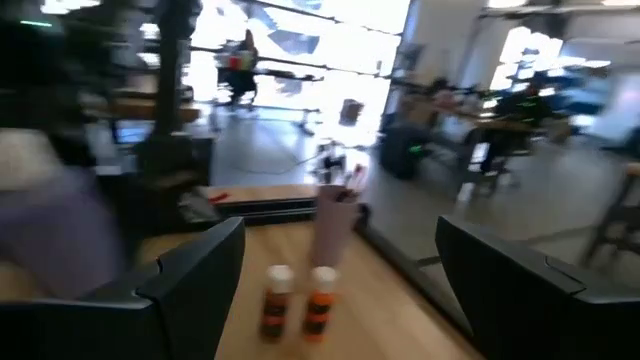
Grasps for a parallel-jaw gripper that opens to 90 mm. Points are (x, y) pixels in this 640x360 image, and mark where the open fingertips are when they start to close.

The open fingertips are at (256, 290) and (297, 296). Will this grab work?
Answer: Yes

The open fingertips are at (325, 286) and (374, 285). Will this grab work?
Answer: No

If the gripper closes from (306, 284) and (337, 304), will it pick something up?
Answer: Yes

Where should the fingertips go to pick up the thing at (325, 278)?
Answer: [[301, 288], [341, 298]]

